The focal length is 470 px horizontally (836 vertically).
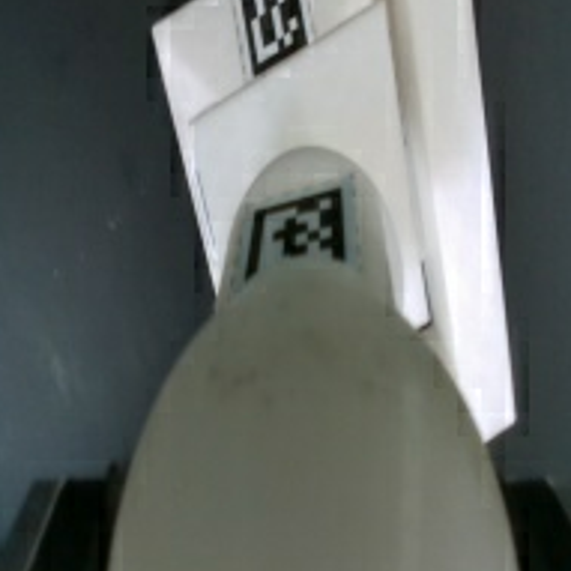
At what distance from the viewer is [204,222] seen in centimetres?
18.7

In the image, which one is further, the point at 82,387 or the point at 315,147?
the point at 82,387

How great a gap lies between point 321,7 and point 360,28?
0.051 ft

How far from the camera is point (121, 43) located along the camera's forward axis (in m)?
0.182

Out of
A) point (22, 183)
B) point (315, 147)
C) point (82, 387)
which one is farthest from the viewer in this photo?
point (82, 387)

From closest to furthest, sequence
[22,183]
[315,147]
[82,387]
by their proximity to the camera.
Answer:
[315,147]
[22,183]
[82,387]

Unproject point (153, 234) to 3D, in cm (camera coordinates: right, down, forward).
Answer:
(-5.6, -1.2, 20.0)

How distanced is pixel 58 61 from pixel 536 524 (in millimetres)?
180

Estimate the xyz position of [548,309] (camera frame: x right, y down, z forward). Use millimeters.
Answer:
(119, 6, 219)

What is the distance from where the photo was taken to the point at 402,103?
0.600ft

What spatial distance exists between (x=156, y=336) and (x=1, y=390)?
71 mm

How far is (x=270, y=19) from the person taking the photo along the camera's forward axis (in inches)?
6.99

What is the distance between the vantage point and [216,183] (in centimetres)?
18.0

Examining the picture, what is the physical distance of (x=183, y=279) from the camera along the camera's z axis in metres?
0.205

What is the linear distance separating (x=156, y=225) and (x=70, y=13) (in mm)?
57

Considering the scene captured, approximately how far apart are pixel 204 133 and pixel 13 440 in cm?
12.5

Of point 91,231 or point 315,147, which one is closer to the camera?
point 315,147

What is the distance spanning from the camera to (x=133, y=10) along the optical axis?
0.180 m

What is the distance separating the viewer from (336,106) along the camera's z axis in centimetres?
17.5

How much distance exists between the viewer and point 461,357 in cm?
18.8

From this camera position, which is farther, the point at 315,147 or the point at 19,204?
the point at 19,204

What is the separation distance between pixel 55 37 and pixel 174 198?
0.187 ft

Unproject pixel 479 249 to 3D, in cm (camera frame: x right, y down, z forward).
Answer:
(7.2, -0.8, 17.8)
